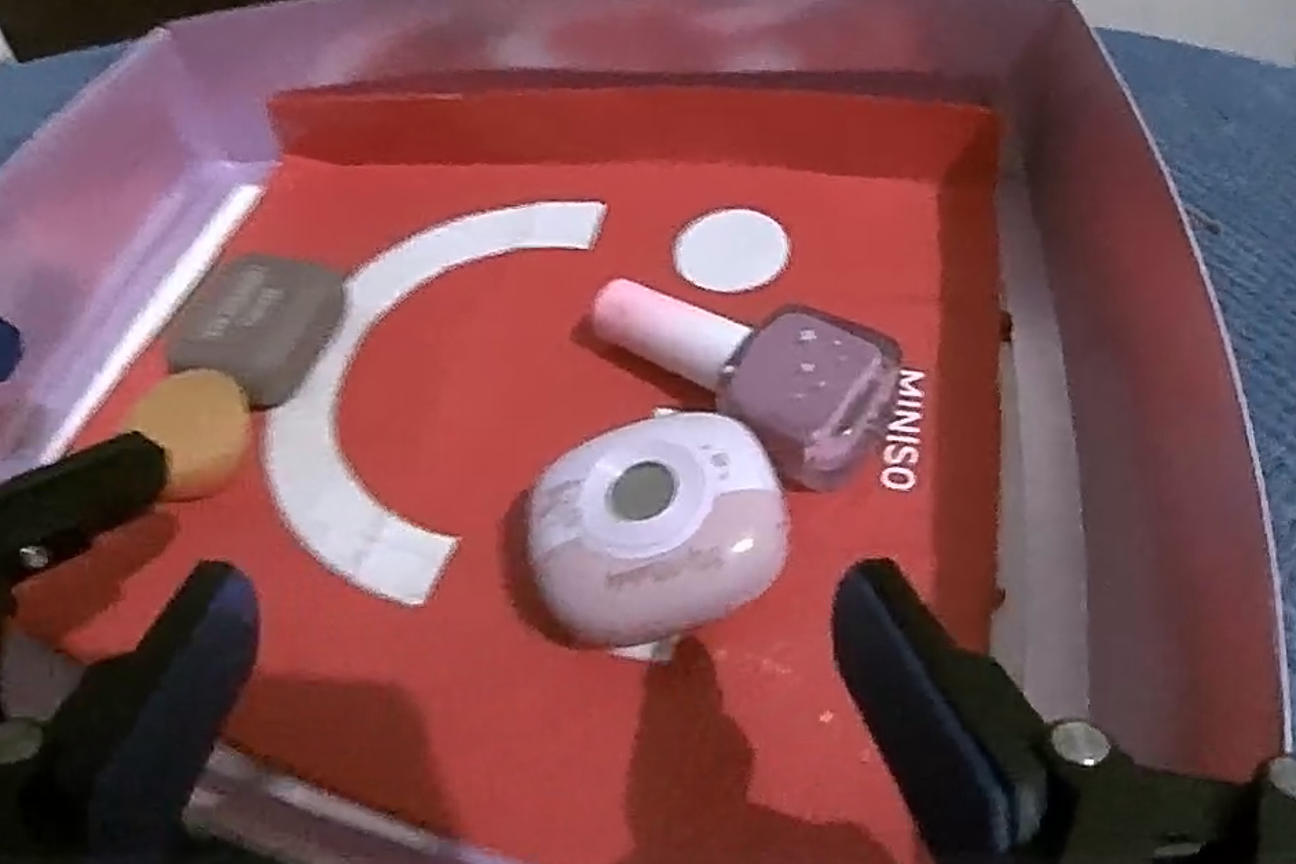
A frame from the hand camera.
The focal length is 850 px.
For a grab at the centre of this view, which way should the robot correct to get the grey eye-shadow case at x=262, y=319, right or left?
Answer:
Left
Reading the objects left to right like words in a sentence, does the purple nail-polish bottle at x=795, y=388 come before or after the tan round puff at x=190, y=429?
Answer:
After
